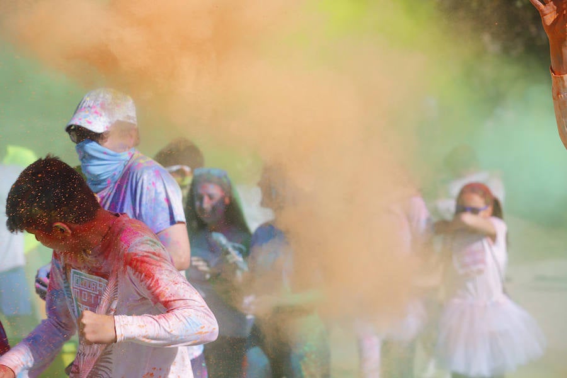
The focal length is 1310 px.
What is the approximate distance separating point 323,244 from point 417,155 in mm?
922

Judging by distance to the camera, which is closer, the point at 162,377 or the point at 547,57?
the point at 162,377

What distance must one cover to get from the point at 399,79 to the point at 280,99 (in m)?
0.97

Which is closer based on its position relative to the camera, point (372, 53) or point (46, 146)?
point (46, 146)

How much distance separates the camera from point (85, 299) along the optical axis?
4.53 m

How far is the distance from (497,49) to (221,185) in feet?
7.28

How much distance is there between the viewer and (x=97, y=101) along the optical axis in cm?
614

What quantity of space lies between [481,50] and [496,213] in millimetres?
1005

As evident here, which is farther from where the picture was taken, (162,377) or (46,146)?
(46,146)

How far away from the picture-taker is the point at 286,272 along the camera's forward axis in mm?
7098

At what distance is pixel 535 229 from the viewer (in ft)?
27.0

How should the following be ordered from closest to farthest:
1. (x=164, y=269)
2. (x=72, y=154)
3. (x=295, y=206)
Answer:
(x=164, y=269) < (x=72, y=154) < (x=295, y=206)

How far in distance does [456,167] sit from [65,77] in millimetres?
2719

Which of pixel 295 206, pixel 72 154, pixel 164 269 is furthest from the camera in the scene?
pixel 295 206

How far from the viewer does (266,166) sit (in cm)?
699

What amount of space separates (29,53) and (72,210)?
2.00 meters

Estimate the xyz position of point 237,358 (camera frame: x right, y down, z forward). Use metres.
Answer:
(-0.24, 0.89, 6.86)

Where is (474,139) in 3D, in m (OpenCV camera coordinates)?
(1.17, -0.30, 8.00)

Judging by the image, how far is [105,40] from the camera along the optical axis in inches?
250

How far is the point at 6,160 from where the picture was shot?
618 centimetres

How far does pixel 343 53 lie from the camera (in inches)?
290

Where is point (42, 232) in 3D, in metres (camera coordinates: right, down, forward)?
(-0.81, 0.14, 4.40)

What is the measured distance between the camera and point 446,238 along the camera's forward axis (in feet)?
25.7
